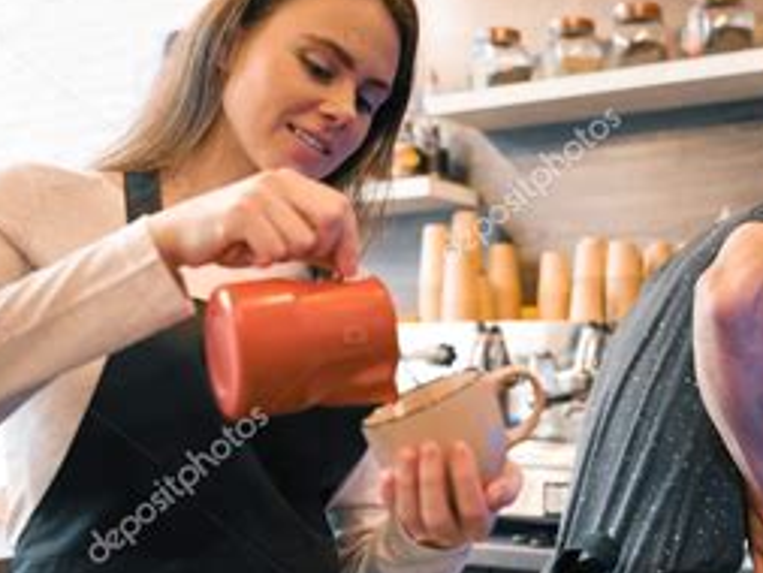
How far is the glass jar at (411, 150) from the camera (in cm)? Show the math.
Endpoints: (413, 116), (413, 176)
Physical size ≈ 13.6 cm
Size in the image = 176 − 116 = 60 px
Focal length ≈ 1060 px
Depth = focal length × physical size ÷ size in the image = 1060 × 13.6 ÷ 60 = 240.3 cm
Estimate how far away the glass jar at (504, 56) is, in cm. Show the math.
Endpoints: (472, 59), (535, 60)
Physical size ≈ 14.0 cm
Size in the image = √((535 − 472)² + (60 − 59)²) = 63 px
Depth = focal length × physical size ÷ size in the image = 1060 × 14.0 ÷ 63 = 235.6 cm
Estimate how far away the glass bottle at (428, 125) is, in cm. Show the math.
Endpoints: (423, 71), (440, 176)
Physical size ≈ 24.7 cm
Size in the image = √((440 − 423)² + (176 − 71)²) = 106 px
Depth = focal length × physical size ÷ size in the image = 1060 × 24.7 ÷ 106 = 247.0 cm
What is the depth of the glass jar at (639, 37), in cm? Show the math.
Endpoints: (638, 0), (638, 65)
Physical size ≈ 13.6 cm
Size in the image = 65 − 0 = 65 px
Depth = focal length × physical size ÷ size in the image = 1060 × 13.6 ÷ 65 = 221.8 cm
